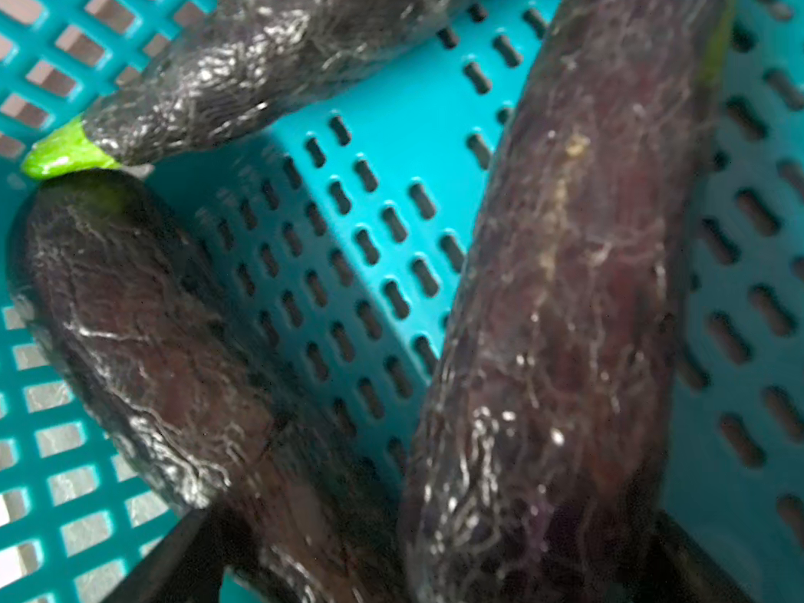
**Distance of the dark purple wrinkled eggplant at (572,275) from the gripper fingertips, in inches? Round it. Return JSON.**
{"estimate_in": 2}

